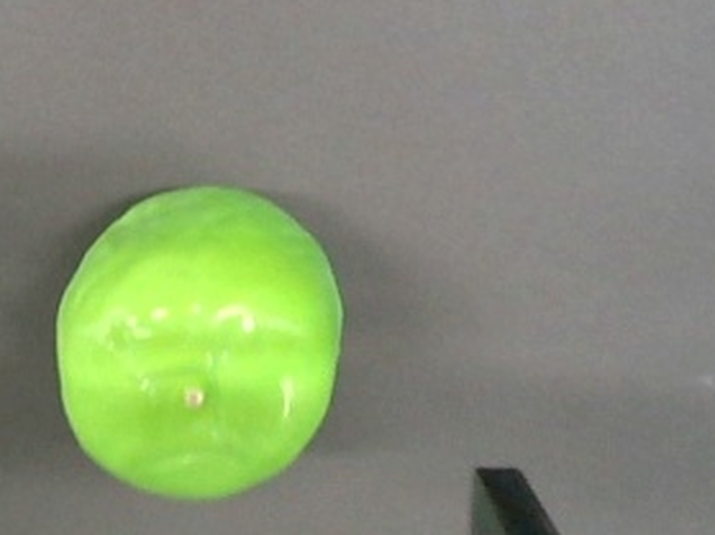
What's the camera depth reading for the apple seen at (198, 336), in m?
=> 0.24m
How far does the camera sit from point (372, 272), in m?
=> 0.31m
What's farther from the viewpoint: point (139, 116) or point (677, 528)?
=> Point (677, 528)
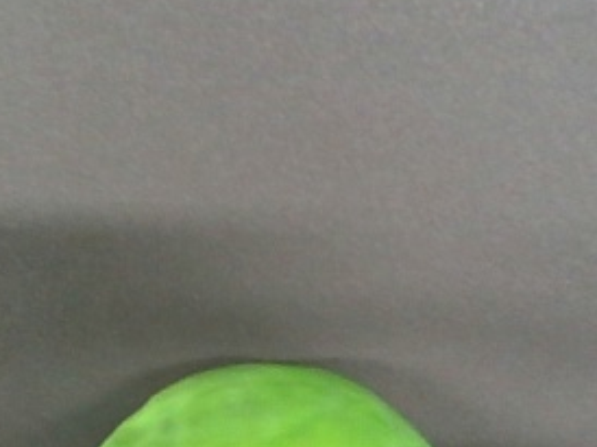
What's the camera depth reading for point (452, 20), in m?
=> 0.16m
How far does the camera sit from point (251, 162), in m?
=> 0.17m
